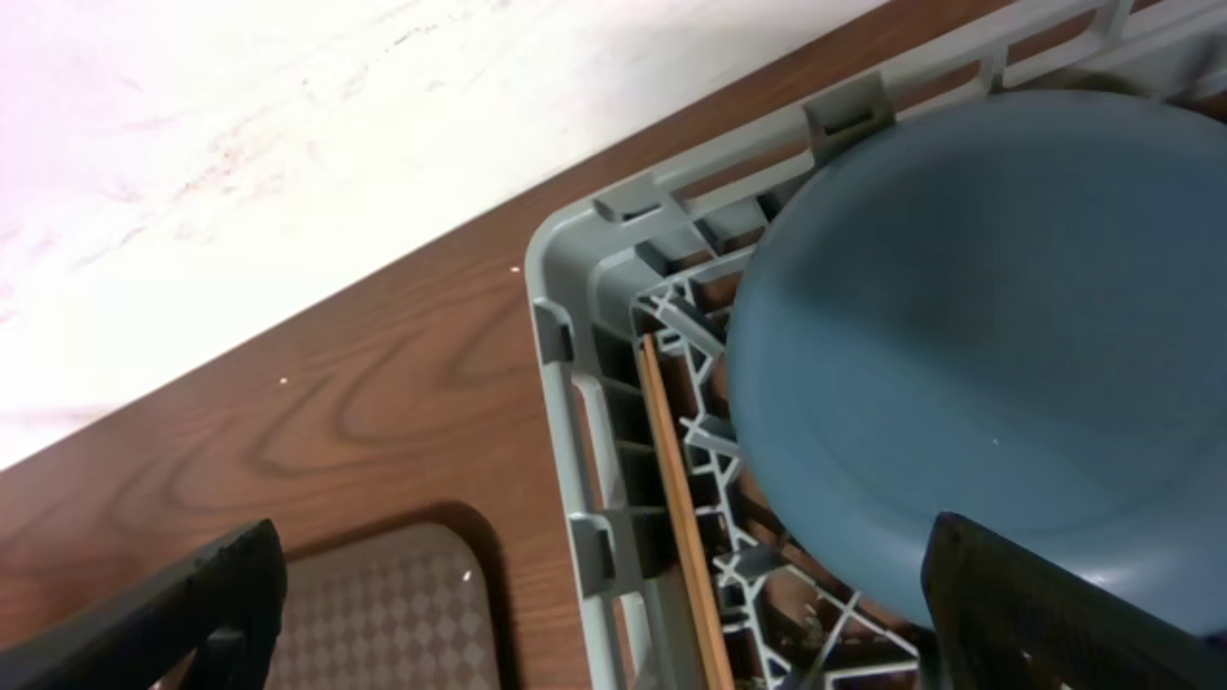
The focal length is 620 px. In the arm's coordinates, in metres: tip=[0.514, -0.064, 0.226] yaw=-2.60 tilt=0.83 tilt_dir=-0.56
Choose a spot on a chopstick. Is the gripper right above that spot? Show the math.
Chopstick: at (670, 478)
Going straight down, the gripper lands at: (800, 547)
Offset right in the image: about -0.071 m
Offset up in the image: about 0.032 m
Image right, in the arm's axes = (cos(yaw), sin(yaw)) = (cos(-2.60), sin(-2.60)) = (-0.857, -0.516)
Image up, in the arm's axes = (-sin(yaw), cos(yaw)) = (0.516, -0.857)
Move = offset right * image right + offset up * image up = -0.071 * (-0.857, -0.516) + 0.032 * (0.516, -0.857) = (0.077, 0.009) m
New position = tip + move = (0.514, -0.064) + (0.077, 0.009) = (0.591, -0.055) m
Length of the move = sqrt(0.077^2 + 0.009^2) = 0.078 m
Lined up (within 0.02 m)? 0.078 >= 0.02, so no
